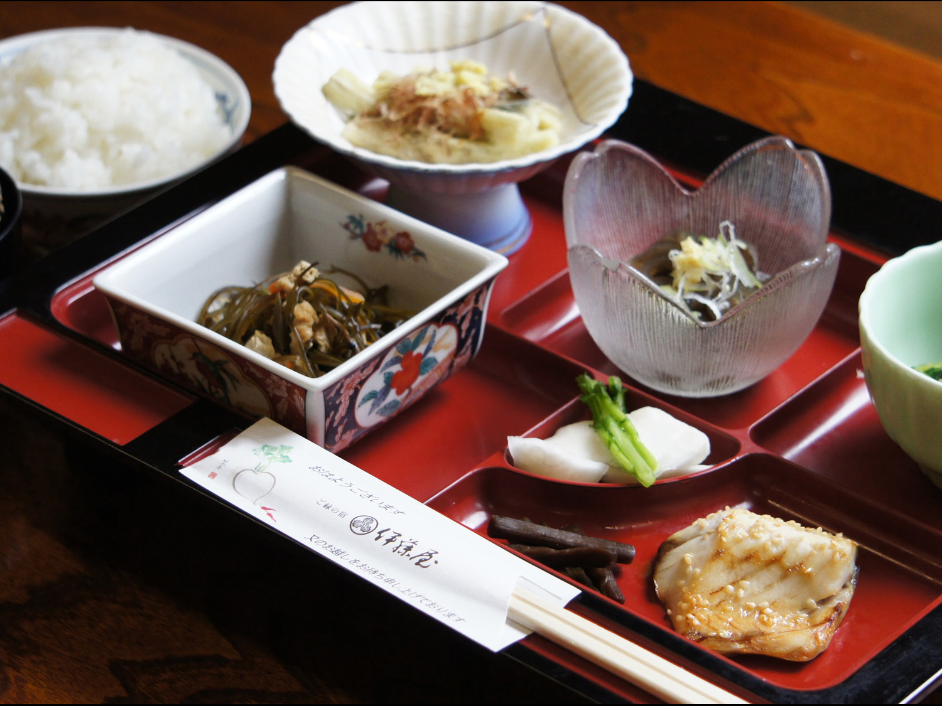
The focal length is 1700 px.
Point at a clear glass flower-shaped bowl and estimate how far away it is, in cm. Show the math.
Pixel: (665, 208)
Opposite edges: (568, 263), (839, 260)
Size in pixels = √((839 - 568)² + (263 - 260)²) = 271 px
Physical size ≈ 9.1 cm
Distance = focal length · physical size / size in pixels = 1700 · 9.1 / 271 = 57.1 cm
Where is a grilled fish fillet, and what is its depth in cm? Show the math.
Pixel: (755, 583)
Opposite edges: (654, 573), (853, 593)
Size in pixels = √((853 - 654)² + (593 - 573)²) = 200 px
Physical size ≈ 5.6 cm
Distance = focal length · physical size / size in pixels = 1700 · 5.6 / 200 = 47.6 cm
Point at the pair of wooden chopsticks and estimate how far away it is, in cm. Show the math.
Pixel: (611, 651)
Opposite edges: (511, 600), (742, 701)
Size in pixels = √((742 - 511)² + (701 - 600)²) = 252 px
Physical size ≈ 6.6 cm
Distance = focal length · physical size / size in pixels = 1700 · 6.6 / 252 = 44.5 cm
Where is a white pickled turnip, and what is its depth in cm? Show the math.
Pixel: (599, 462)
Opposite edges: (511, 457), (709, 442)
Size in pixels = √((709 - 511)² + (457 - 442)²) = 199 px
Physical size ≈ 6.0 cm
Distance = focal length · physical size / size in pixels = 1700 · 6.0 / 199 = 51.3 cm
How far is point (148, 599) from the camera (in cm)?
50.8
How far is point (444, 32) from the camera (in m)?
0.661
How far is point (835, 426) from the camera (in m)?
0.547
